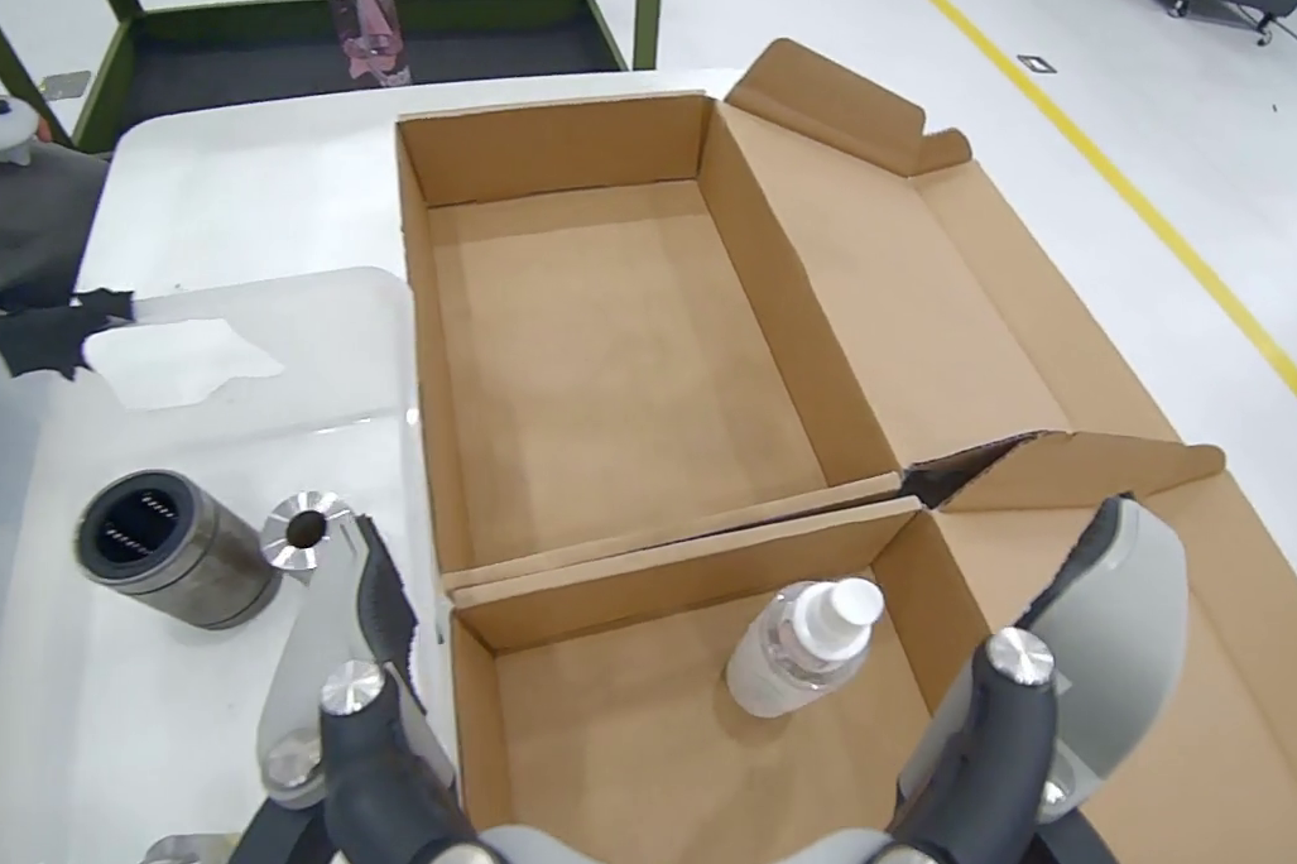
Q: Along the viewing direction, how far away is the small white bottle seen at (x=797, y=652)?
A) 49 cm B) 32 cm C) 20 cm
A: C
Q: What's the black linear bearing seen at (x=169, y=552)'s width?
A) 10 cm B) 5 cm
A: B
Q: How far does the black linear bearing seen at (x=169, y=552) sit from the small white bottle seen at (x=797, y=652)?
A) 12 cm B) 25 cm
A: B
